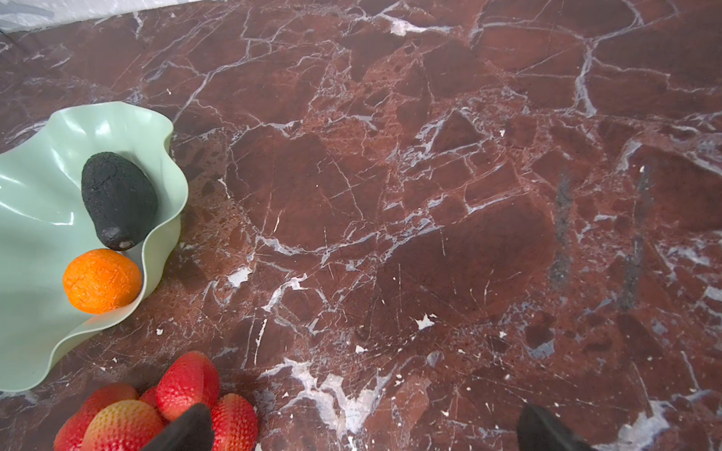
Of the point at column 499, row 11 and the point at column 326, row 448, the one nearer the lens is the point at column 326, row 448.
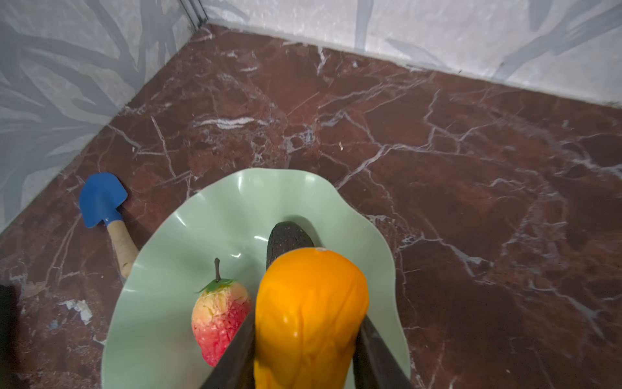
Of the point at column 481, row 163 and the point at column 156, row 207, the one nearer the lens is the point at column 481, row 163.
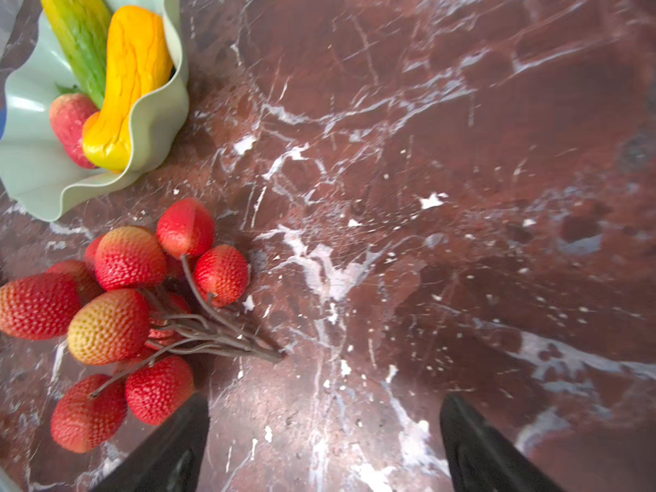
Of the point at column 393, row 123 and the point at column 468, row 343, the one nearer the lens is the point at column 468, row 343.
